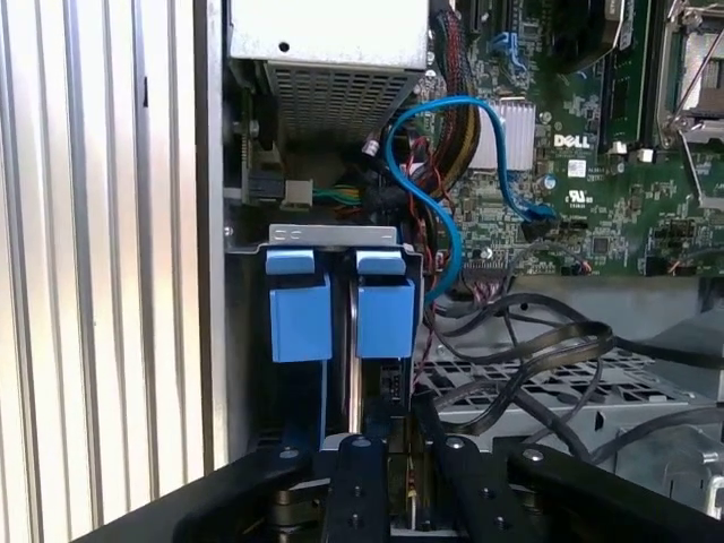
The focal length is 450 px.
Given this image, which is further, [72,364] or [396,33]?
[72,364]

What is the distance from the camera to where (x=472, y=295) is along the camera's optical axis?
305 millimetres

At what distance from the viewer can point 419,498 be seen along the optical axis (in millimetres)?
109

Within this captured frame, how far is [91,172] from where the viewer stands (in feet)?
0.93

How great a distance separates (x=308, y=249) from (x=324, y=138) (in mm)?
121

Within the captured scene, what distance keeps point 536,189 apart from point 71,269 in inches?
12.28

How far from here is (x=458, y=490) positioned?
0.08 meters

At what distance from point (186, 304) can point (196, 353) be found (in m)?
0.03

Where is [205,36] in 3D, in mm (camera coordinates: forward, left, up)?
(129, 45, 70)

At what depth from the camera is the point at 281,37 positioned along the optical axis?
0.14 metres

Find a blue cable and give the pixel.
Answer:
(427, 200)

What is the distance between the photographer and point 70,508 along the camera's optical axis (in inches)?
11.90

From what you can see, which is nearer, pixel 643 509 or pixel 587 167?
pixel 643 509

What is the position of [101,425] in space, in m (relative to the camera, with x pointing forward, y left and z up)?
(0.300, 0.176, -0.100)

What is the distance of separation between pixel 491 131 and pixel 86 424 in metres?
0.33

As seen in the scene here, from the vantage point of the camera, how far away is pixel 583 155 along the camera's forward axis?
30.7 centimetres

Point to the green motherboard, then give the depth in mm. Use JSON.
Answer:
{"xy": [588, 136], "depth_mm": 306}

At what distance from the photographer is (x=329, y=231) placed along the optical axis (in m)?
0.16
